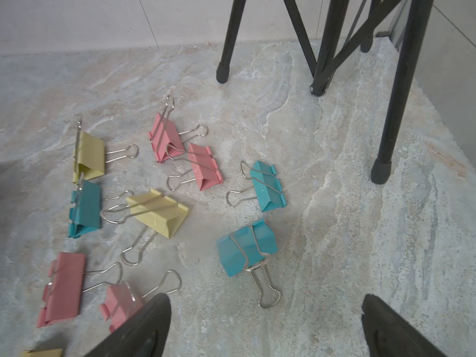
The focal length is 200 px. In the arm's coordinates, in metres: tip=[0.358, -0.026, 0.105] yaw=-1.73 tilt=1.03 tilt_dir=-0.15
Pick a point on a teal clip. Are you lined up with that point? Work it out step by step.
Teal clip: pixel (247, 247)
Going straight down, the gripper lands at: (268, 313)
Gap right in the picture ≈ -0.018 m
Gap up in the picture ≈ 0.046 m
Picture right, in the arm's axes = (cos(yaw), sin(yaw)) = (cos(-1.73), sin(-1.73)) = (-0.159, -0.987)
Picture up, in the arm's axes = (-sin(yaw), cos(yaw)) = (0.987, -0.159)
Move = gap right × picture right + gap up × picture up = -0.018 × (-0.159, -0.987) + 0.046 × (0.987, -0.159) = (0.048, 0.010) m
New position = tip + move = (0.358, -0.026) + (0.048, 0.010) = (0.406, -0.016) m
Length of the move = √(0.048² + 0.010²) = 0.049 m
Lined up (within 0.02 m)? 0.049 ≥ 0.02, so no
